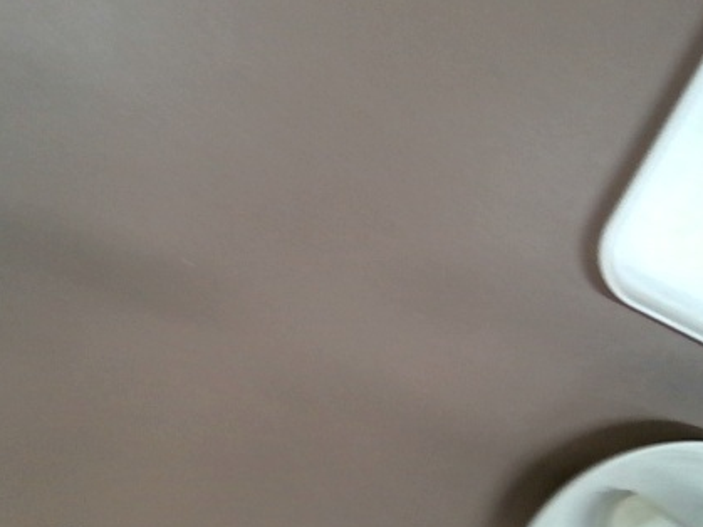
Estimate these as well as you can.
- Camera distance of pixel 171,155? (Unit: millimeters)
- 361 mm or so.
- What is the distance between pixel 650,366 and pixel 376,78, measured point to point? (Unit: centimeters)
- Best guess: 22.9 cm.
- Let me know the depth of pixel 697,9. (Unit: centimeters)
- That's 35.5 cm.
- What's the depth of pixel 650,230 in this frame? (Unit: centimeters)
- It's 36.7 cm away.
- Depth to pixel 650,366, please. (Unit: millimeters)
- 384 mm, roughly.
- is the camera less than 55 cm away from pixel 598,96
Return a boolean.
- true
